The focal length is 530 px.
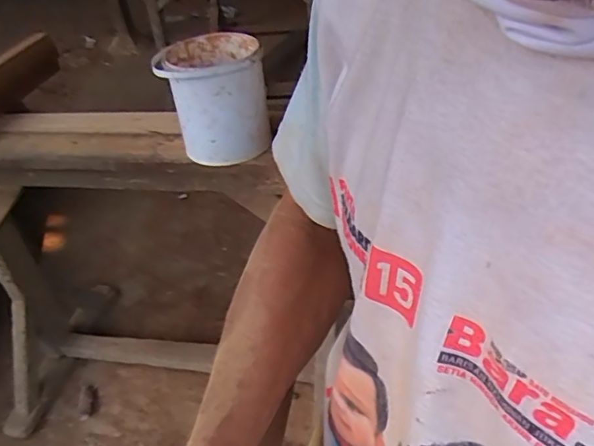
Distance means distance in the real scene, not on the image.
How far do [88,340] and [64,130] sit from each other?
704 mm

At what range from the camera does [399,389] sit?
0.29m

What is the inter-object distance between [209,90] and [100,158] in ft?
1.10

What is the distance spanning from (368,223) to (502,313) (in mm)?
90

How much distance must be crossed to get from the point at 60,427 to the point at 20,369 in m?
0.20

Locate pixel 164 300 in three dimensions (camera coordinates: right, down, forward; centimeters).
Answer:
(-45.8, 26.7, 181.3)

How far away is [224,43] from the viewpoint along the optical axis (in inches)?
40.11

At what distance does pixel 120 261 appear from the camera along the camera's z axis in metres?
1.93

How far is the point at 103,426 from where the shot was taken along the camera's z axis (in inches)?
56.74

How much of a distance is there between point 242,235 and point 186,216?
0.28 metres

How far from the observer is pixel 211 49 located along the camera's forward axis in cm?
103.2

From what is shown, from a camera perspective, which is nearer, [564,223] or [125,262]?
[564,223]

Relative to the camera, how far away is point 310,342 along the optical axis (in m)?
0.42

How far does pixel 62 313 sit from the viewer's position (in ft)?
5.45

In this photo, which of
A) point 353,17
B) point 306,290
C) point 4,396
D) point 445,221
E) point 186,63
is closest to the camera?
point 445,221

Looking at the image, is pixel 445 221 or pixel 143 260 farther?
pixel 143 260

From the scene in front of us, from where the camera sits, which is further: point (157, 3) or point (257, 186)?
point (157, 3)

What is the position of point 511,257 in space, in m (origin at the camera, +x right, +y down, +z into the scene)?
(0.076, 0.012, 0.190)

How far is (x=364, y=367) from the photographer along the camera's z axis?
320 mm

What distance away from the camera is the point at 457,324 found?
22.6 cm

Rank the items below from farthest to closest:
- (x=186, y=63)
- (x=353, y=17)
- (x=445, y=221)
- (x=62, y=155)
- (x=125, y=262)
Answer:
(x=125, y=262)
(x=62, y=155)
(x=186, y=63)
(x=353, y=17)
(x=445, y=221)

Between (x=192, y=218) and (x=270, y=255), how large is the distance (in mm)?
1744

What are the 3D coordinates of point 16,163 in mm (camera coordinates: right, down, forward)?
(-594, -126, 1102)
